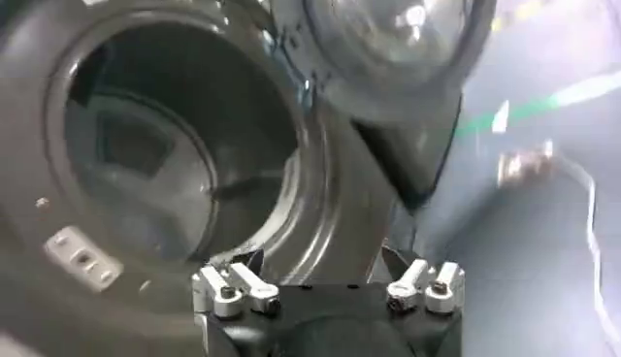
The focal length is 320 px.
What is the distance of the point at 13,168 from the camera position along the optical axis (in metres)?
0.340

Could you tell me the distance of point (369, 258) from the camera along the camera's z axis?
74.4 centimetres

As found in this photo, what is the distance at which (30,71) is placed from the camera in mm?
358

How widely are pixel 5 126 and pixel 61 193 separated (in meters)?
0.086

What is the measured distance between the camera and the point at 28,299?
0.347 m

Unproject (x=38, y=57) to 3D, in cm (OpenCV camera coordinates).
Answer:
(-31.3, -14.3, 36.4)

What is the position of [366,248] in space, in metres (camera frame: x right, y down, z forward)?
(0.127, 0.153, 0.742)

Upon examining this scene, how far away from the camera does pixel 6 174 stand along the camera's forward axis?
33.7cm

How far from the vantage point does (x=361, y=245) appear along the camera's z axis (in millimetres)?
732

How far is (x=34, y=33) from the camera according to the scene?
363 mm

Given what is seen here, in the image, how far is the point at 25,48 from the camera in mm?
358
